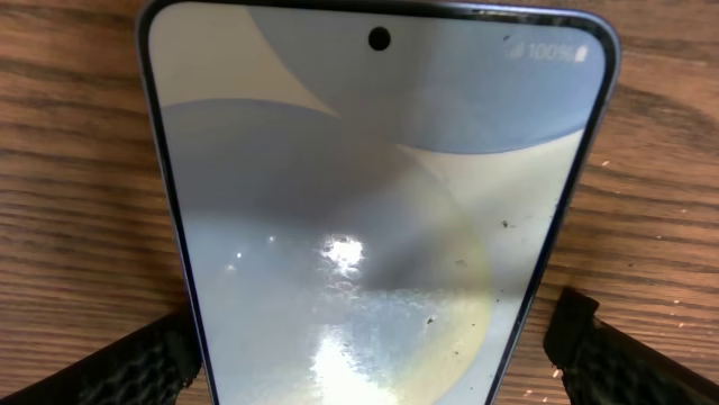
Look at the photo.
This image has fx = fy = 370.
Q: how much do we shift the wrist sideways to center the fingers on the phone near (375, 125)
I need it in centimetres. Digits only. Positive means right.
A: 0.4
Q: From the gripper's perspective, how far above or below its aim is the phone? I need it in centimetres. Digits only. Positive means down.
A: -5.6
Q: How much distance separates the camera from the phone? I need it in centimetres. Digits only.
A: 6.3
